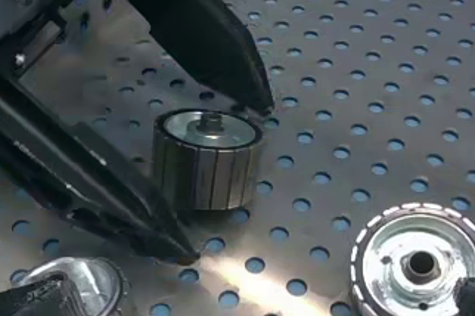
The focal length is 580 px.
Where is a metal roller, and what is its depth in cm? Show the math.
Location: (205, 158)
Opposite edges: (154, 157), (257, 163)
Apparent size = sqrt((257 - 154)**2 + (163 - 157)**2) = 103 px
Actual size ~ 3.5 cm
Depth = focal length * actual size / apparent size = 580 * 3.5 / 103 = 19.7 cm
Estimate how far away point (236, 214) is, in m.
0.22
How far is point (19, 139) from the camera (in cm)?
15.9
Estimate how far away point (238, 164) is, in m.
0.19
